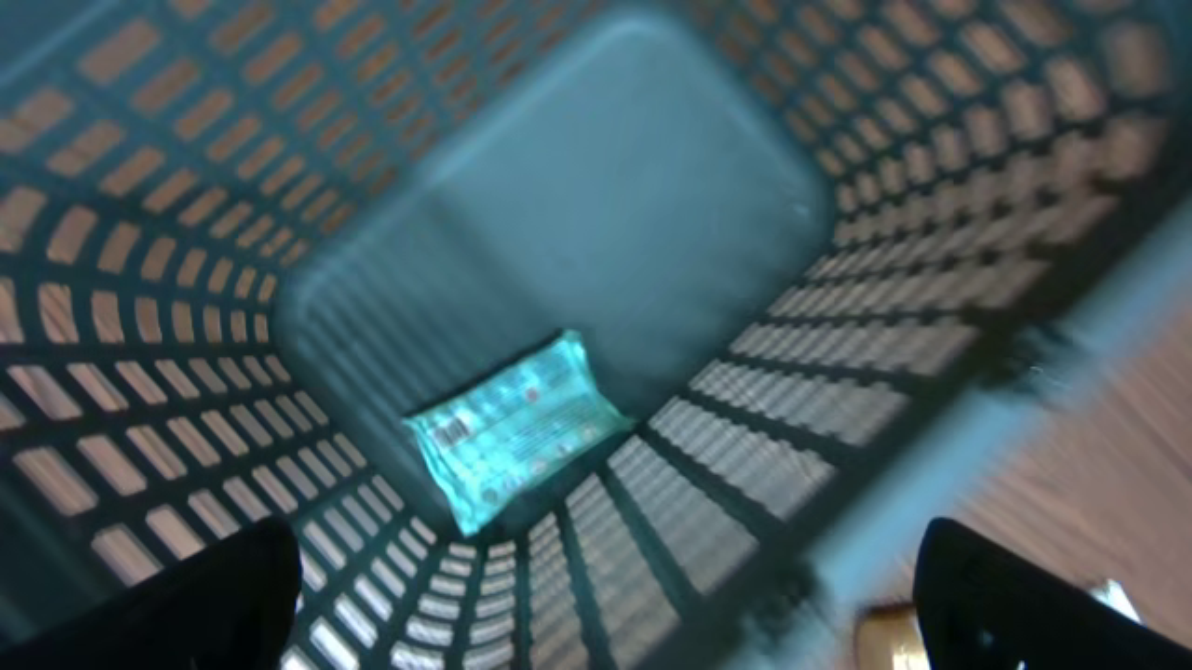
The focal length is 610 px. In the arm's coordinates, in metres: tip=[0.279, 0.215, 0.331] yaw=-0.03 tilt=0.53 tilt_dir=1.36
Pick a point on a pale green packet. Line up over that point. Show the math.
Pale green packet: at (511, 428)
Going straight down, the gripper lands at: (547, 417)
Offset right in the picture: about -0.023 m
Offset up in the picture: about -0.008 m
Picture right, in the arm's axes = (cos(yaw), sin(yaw)) = (cos(-0.03), sin(-0.03)) = (1.000, -0.030)
Picture up, in the arm's axes = (-sin(yaw), cos(yaw)) = (0.030, 1.000)
Move = offset right * picture right + offset up * picture up = -0.023 * (1.000, -0.030) + (-0.008) * (0.030, 1.000) = (-0.023, -0.007) m
Goal = tip + move = (0.279, 0.215) + (-0.023, -0.007) = (0.256, 0.208) m
Length of the move = sqrt((-0.023)^2 + (-0.007)^2) = 0.024 m
Lined up already (within 0.02 m)? 0.024 >= 0.02, so no
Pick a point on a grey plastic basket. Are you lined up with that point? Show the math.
Grey plastic basket: at (822, 196)
Going straight down, the gripper lands at: (547, 417)
Offset right in the picture: about 0.188 m
Offset up in the picture: about 0.154 m
Picture right, in the arm's axes = (cos(yaw), sin(yaw)) = (cos(-0.03), sin(-0.03)) = (1.000, -0.030)
Picture up, in the arm's axes = (-sin(yaw), cos(yaw)) = (0.030, 1.000)
Move = offset right * picture right + offset up * picture up = 0.188 * (1.000, -0.030) + 0.154 * (0.030, 1.000) = (0.193, 0.148) m
Goal = tip + move = (0.279, 0.215) + (0.193, 0.148) = (0.472, 0.363) m
Length of the move = sqrt(0.193^2 + 0.148^2) = 0.243 m
Lined up (within 0.02 m)? 0.243 >= 0.02, so no
